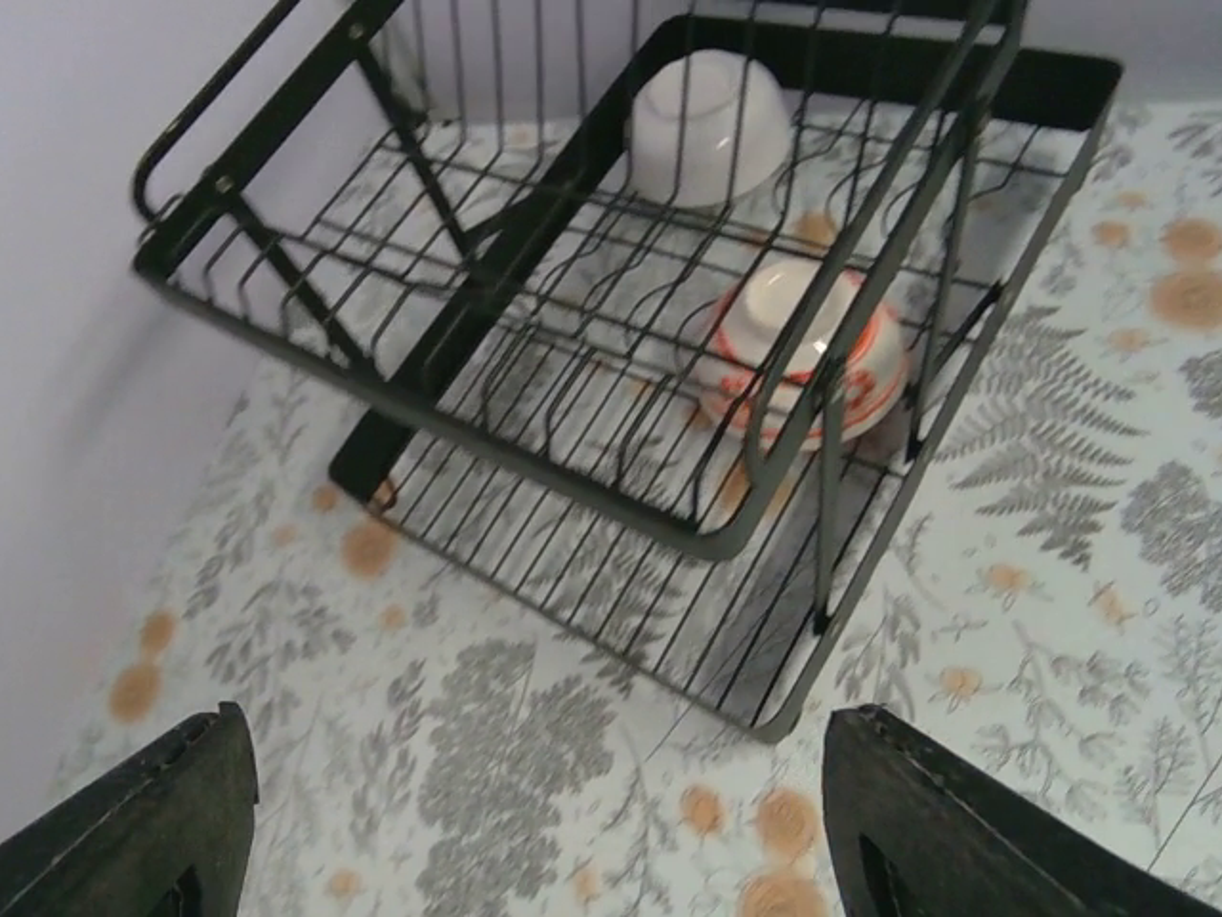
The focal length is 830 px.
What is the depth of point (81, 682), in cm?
53.2
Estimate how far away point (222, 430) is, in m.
0.615
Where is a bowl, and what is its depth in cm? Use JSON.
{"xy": [709, 128], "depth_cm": 51.1}
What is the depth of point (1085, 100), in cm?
45.9
